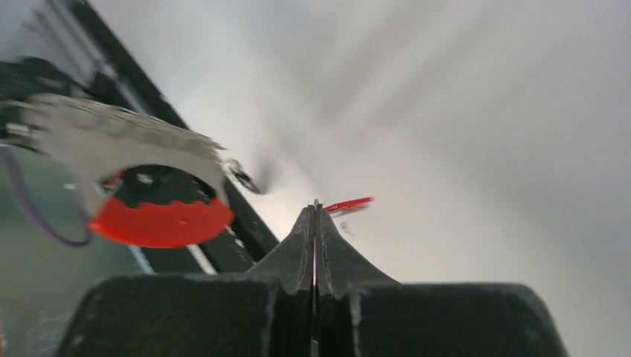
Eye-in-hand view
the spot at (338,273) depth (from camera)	3.0 in
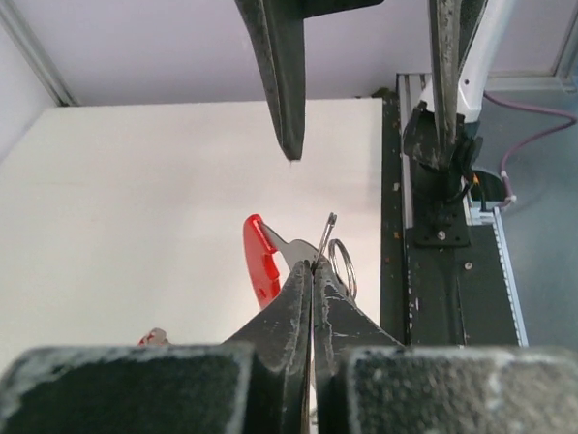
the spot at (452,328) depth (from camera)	18.3 in
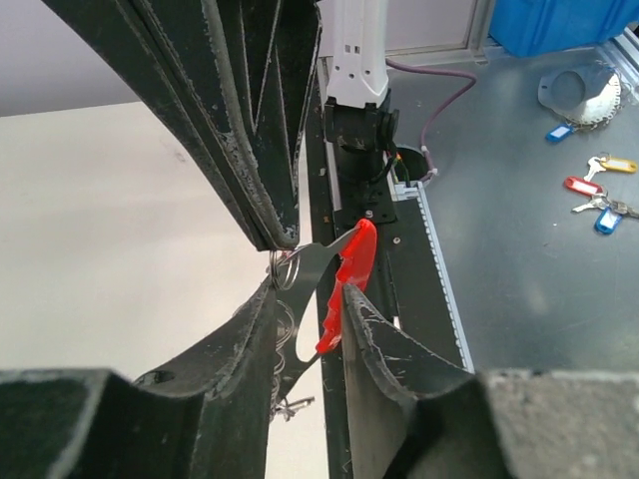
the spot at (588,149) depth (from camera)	25.0 in
